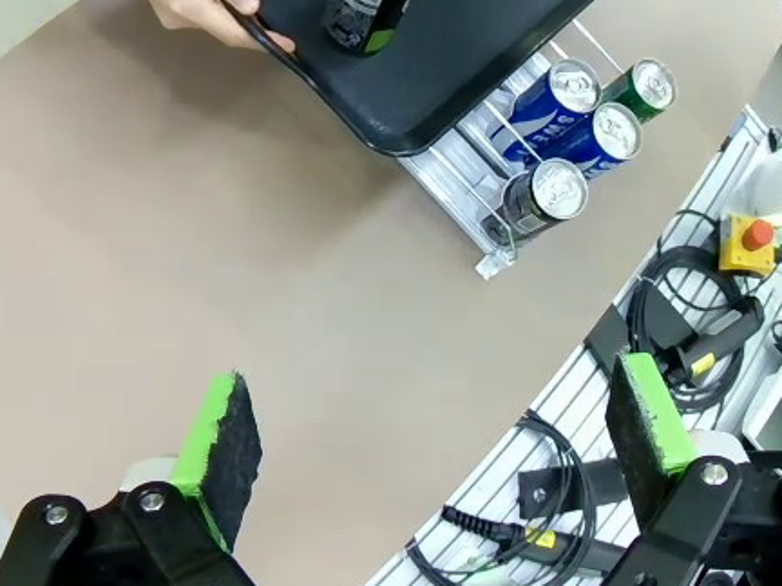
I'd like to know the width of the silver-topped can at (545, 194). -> 5.0 cm
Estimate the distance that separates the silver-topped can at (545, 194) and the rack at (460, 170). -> 13.1 cm
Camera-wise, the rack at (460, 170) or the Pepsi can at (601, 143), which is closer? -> the Pepsi can
